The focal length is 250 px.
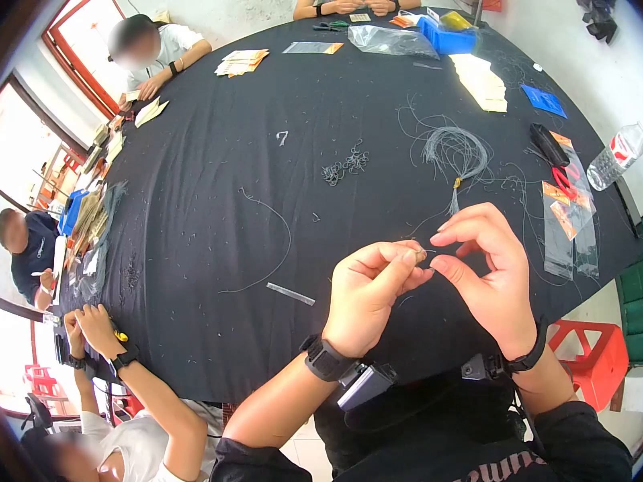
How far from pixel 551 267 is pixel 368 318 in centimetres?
32.3

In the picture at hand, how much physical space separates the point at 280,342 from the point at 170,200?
1.219 ft

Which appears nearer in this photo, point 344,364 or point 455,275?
point 455,275

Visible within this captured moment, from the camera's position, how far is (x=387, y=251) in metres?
0.227

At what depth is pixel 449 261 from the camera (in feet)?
0.615

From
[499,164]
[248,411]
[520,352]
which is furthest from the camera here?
[499,164]

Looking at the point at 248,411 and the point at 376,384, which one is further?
the point at 248,411

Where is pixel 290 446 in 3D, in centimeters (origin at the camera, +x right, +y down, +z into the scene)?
(-16.9, 95.4, 84.1)

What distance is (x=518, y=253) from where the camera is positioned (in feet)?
0.511

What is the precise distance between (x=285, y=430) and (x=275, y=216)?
0.991 ft

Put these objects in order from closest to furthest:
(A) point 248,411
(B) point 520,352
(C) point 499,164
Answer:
(B) point 520,352 → (A) point 248,411 → (C) point 499,164

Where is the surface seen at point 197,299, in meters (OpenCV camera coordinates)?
(-0.203, 0.094, 0.358)

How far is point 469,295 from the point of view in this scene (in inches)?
7.10

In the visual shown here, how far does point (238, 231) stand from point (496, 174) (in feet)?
1.459

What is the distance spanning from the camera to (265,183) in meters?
0.404

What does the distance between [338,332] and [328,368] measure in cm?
3.9

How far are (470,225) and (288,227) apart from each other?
0.840 feet

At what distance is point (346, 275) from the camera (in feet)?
0.767

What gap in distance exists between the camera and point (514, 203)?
0.306 m

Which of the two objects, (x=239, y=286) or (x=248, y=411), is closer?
(x=248, y=411)

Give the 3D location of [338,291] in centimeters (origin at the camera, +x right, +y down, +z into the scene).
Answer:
(1.6, 4.9, 23.5)

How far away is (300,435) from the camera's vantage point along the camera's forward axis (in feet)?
2.934

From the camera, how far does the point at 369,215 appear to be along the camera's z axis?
34.7 cm
